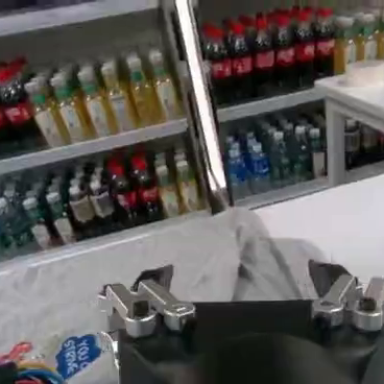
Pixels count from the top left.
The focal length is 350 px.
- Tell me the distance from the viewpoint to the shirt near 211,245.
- Approximately 14.8 in.
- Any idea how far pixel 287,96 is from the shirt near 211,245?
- Approximately 34.4 in.
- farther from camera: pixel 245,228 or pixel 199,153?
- Pixel 199,153.
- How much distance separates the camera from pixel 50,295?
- Approximately 14.3 in.
